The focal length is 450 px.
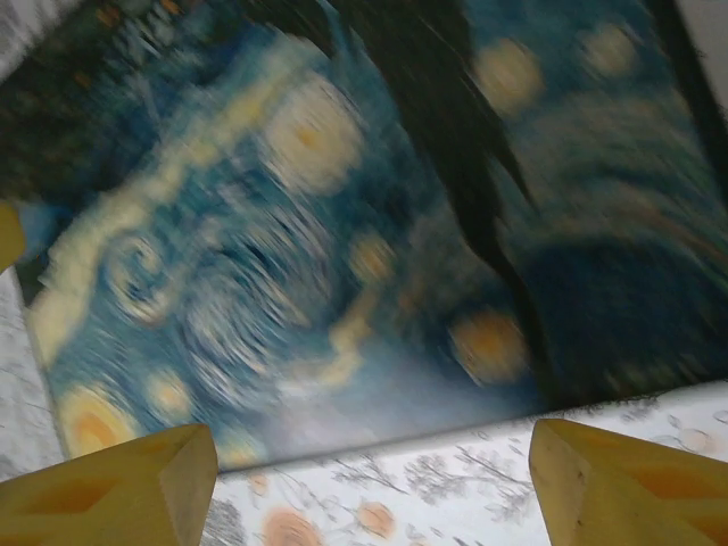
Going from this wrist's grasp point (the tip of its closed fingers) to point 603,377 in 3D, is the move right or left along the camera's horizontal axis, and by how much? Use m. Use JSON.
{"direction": "right", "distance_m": 0.091}

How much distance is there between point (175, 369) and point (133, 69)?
102mm

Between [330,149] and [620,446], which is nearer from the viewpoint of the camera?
[620,446]

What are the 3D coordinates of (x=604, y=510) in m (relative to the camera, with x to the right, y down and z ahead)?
(0.036, 0.036, 0.067)

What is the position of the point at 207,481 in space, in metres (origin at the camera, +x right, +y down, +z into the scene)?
(-0.033, 0.043, 0.091)

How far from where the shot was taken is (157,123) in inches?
5.74

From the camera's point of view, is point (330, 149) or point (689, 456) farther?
point (330, 149)

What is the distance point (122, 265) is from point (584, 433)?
0.153 metres

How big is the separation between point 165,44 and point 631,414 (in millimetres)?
214

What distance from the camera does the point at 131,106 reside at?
150mm

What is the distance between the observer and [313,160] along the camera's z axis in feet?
0.408

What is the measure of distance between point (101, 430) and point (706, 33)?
26.6cm

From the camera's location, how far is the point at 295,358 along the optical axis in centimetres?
13.1

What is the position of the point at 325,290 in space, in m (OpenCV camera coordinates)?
(-0.012, 0.005, 0.125)

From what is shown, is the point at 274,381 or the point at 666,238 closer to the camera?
the point at 274,381

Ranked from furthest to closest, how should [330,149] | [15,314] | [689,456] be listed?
1. [15,314]
2. [330,149]
3. [689,456]

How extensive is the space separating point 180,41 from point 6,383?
13.83 inches

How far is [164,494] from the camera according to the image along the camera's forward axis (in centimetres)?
7.2

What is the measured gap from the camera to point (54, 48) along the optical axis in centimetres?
16.4

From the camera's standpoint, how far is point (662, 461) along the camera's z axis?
0.072 meters

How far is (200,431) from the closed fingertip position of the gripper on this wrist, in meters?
0.035

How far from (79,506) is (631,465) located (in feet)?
0.285

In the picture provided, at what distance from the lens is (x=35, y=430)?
0.338 meters

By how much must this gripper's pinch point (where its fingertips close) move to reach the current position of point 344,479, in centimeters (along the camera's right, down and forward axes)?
(-1.3, 7.1, 13.5)

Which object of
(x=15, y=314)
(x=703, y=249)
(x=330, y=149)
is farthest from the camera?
(x=15, y=314)

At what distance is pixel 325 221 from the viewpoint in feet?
0.404

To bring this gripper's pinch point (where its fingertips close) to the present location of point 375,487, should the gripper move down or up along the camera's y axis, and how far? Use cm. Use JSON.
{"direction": "down", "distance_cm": 7.2}
